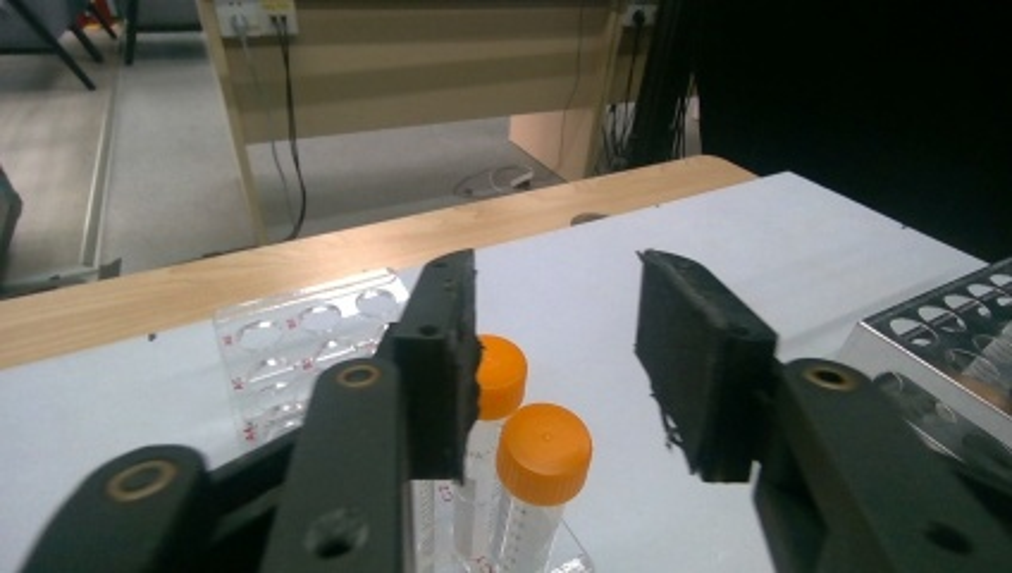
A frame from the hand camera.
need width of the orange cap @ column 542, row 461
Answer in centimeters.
The true width of the orange cap @ column 542, row 461 is 2.0cm.

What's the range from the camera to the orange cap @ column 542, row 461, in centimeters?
From the lens, the orange cap @ column 542, row 461 is about 11.0cm away.

